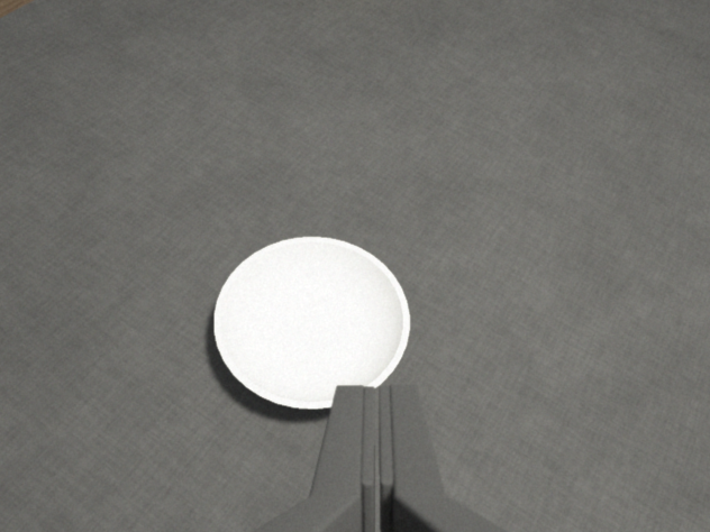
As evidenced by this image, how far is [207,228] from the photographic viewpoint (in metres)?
0.34

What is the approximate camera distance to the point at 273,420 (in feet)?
0.94

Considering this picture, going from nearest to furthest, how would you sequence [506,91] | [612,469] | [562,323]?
1. [612,469]
2. [562,323]
3. [506,91]

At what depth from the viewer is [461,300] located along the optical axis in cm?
33.2

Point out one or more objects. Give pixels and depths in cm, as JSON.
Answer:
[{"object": "bowl", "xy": [310, 321], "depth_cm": 31.3}]

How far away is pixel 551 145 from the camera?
406mm

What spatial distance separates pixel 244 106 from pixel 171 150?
0.06 metres

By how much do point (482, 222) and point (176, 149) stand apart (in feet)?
0.63

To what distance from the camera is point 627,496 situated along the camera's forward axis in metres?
0.28

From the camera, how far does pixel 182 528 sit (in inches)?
10.22

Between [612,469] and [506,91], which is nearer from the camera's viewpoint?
[612,469]

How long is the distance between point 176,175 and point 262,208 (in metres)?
0.06

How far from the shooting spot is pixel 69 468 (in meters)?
0.27

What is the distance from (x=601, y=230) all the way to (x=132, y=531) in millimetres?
302

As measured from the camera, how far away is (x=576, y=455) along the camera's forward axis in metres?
0.29

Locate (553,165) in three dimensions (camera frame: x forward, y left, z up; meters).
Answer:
(0.396, -0.133, 0.067)

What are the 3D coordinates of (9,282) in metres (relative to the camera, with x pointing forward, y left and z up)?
(0.317, 0.176, -0.008)
